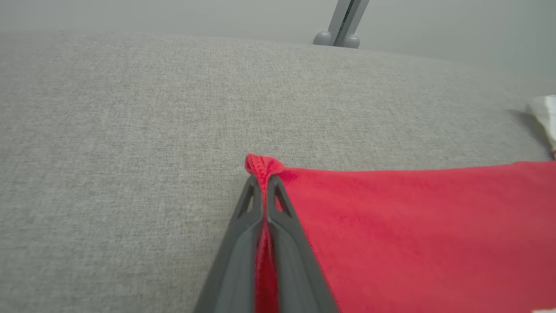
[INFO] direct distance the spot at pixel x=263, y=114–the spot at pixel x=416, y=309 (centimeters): 13.0
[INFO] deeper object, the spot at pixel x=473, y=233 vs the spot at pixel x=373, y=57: spot at pixel x=373, y=57
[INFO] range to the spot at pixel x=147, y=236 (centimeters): 9.7
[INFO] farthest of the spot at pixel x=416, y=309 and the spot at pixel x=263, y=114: spot at pixel x=263, y=114
